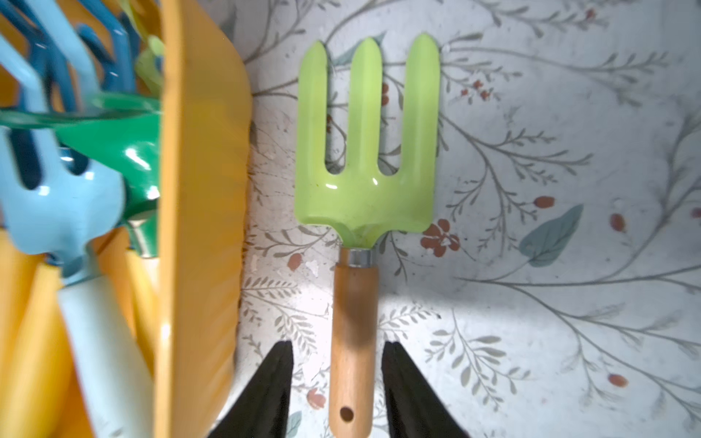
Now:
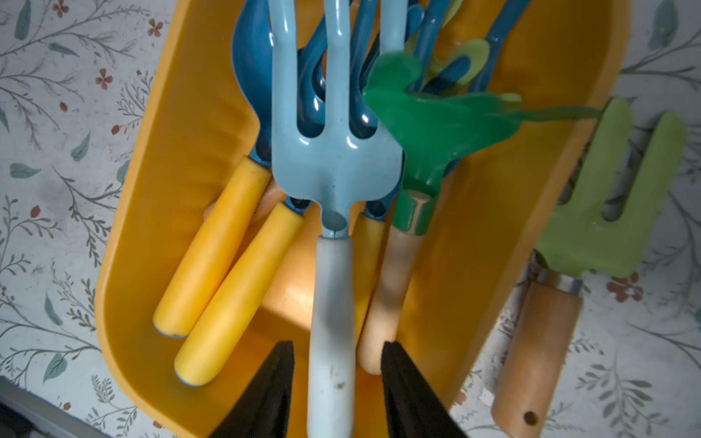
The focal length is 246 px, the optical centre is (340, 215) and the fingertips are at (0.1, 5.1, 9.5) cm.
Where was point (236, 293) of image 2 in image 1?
[28, 358]
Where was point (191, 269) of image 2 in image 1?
out of view
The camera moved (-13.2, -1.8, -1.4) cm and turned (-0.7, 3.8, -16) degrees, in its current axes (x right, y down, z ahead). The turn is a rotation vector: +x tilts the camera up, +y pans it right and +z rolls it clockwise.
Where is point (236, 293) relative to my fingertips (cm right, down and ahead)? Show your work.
Match in image 1: (28, 358)
Lens distortion: small
Corrected for the turn = (28, 358) rotated by (0.7, -3.8, 16) degrees = (-48, 266)
Shift in x = -48 - 236 = -284 px
Pixels from centre = -48 - 340 = -388 px
Depth = (focal length * move right - pixels from centre * move ahead) / shift = (246 * (-13.2) - (-388) * (-1.4)) / (-284) = (-3247.2 - 543.2) / (-284) = -3790.4 / (-284) = 13.3 cm
Right of the camera ~ -5.6 cm
Down from the camera ~ 4.0 cm
From the fingertips = (right, down, depth) - fingertips = (-5.6, 4.0, 13.3) - (0.1, 5.1, 9.5) = (-5.7, -1.1, 3.8) cm
If I closed now, would that point be between the fingertips? no
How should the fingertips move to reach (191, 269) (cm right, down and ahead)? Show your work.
Match in image 1: out of view, so can't triangulate
Estimated depth ~ 13.4 cm
Right of the camera = (x - centre x) * depth / focal length = (191 - 340) * 13.4 / 246 = -8.1 cm
Down from the camera = (y - centre y) * depth / focal length = (269 - 215) * 13.4 / 246 = 2.9 cm
From the fingertips = (right, down, depth) - fingertips = (-8.1, 2.9, 13.4) - (0.1, 5.1, 9.5) = (-8.2, -2.2, 3.9) cm
If I closed now, would that point be between the fingertips? no
